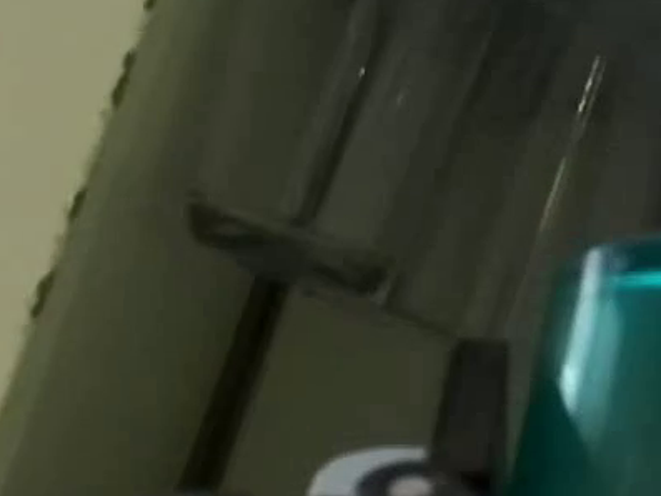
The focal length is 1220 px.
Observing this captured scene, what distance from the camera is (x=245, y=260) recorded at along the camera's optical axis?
41.3 cm

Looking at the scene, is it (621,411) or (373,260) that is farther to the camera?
(373,260)

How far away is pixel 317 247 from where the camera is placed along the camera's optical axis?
385 millimetres

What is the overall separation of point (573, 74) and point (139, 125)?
156 mm

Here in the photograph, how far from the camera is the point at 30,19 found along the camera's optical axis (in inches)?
10.48

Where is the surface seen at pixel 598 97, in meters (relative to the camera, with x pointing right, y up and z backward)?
(0.087, 0.049, -0.390)

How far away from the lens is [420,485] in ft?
0.393

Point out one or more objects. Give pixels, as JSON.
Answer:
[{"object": "clear cylindrical glass tumblers", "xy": [556, 143]}]

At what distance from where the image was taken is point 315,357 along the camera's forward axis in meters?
0.589

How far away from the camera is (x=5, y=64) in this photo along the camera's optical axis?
0.266 m

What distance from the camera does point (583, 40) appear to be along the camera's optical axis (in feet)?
1.285

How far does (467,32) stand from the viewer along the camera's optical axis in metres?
0.390

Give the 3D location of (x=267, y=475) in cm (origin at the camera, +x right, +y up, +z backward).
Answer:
(-2.8, -10.6, -58.2)

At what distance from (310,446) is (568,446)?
17.62 inches

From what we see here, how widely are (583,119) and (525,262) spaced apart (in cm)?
5.1

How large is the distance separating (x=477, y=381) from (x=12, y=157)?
0.149 metres
